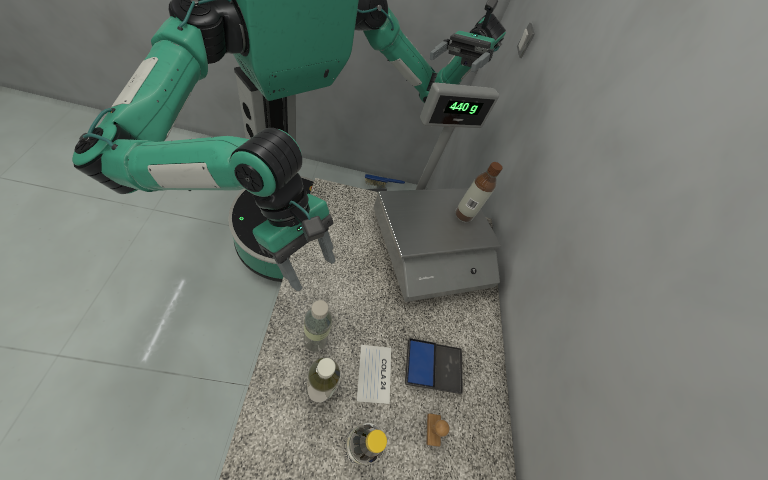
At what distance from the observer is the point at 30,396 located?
1333mm

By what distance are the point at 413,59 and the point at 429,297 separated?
823 mm

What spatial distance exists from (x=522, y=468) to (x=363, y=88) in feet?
5.950

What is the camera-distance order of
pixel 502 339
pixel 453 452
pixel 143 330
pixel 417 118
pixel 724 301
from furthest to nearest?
pixel 417 118 → pixel 143 330 → pixel 502 339 → pixel 453 452 → pixel 724 301

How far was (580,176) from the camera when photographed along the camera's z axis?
74.4cm

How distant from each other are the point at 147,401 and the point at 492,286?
1.489 metres

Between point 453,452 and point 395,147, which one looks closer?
point 453,452

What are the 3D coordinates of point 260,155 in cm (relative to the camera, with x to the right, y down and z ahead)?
(-14.8, -10.1, 39.9)

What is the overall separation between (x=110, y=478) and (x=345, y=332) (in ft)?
4.017

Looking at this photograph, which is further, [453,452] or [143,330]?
[143,330]

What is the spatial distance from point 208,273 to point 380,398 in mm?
1364

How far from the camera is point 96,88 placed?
81.11 inches

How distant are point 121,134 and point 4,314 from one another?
5.237 feet

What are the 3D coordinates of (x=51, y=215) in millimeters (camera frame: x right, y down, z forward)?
(-1745, -129, 1745)

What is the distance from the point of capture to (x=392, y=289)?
3.032ft

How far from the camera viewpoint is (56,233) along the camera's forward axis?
1701mm

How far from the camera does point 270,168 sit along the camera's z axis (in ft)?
1.332

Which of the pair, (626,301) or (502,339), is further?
(502,339)

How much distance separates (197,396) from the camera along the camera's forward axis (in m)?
1.452

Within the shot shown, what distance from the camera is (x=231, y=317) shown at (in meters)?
1.660

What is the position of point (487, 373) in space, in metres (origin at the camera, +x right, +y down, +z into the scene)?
(0.265, 0.342, 0.852)

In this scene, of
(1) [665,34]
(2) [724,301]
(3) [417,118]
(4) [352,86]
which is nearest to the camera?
(2) [724,301]

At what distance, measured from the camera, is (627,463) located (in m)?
0.499
